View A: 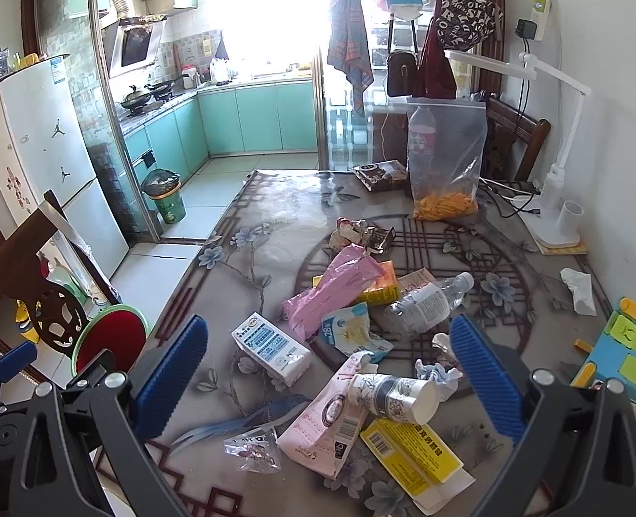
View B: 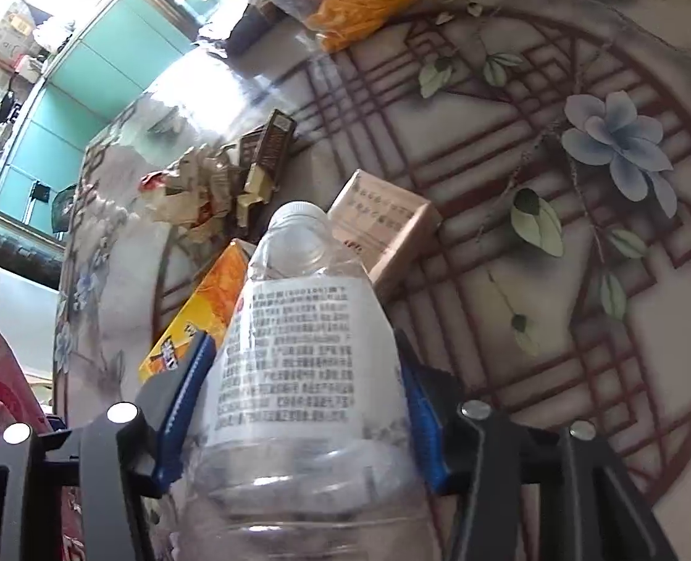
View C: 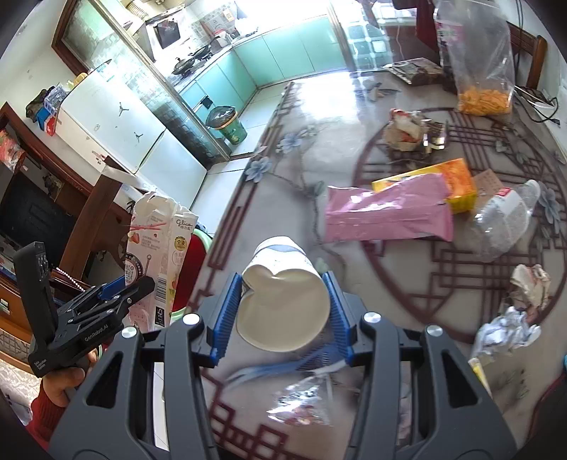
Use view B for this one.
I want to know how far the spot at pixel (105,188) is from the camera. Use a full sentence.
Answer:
The camera is separated from the spot at pixel (105,188) by 17.2 inches.
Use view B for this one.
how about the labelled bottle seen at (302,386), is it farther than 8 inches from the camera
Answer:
No
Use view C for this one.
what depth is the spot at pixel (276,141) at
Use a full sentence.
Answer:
The spot at pixel (276,141) has a depth from the camera of 18.0 inches.
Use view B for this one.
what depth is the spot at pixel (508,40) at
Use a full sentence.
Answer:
The photo places the spot at pixel (508,40) at a depth of 8.8 inches.
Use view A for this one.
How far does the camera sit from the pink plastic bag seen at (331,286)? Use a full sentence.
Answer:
From where the picture was taken, the pink plastic bag seen at (331,286) is about 16.9 inches away.
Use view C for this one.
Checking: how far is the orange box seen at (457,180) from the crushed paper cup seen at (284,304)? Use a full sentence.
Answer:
The straight-line distance between the orange box seen at (457,180) and the crushed paper cup seen at (284,304) is 9.5 inches.
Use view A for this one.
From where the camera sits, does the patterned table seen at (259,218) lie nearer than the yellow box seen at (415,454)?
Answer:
No
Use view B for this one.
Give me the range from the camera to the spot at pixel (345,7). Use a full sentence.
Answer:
Seen from the camera, the spot at pixel (345,7) lies at a depth of 10.5 inches.
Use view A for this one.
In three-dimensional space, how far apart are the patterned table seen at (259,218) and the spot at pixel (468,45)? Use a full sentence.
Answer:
Going straight from the patterned table seen at (259,218) to the spot at pixel (468,45) covers 35.0 inches.
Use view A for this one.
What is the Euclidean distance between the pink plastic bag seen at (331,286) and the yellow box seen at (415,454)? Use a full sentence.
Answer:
In the real scene, the pink plastic bag seen at (331,286) and the yellow box seen at (415,454) are separated by 10.1 inches, point to point.
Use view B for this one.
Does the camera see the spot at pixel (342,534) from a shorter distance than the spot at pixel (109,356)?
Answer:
Yes
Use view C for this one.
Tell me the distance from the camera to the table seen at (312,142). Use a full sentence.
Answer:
The depth of the table seen at (312,142) is 16.1 inches.
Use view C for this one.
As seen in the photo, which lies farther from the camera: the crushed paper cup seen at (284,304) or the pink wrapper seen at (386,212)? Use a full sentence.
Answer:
Seen from the camera, of the crushed paper cup seen at (284,304) and the pink wrapper seen at (386,212) the further one is the pink wrapper.
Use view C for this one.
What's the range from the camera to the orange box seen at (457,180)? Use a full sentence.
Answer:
Judging by eye, the orange box seen at (457,180) is 7.5 inches from the camera.
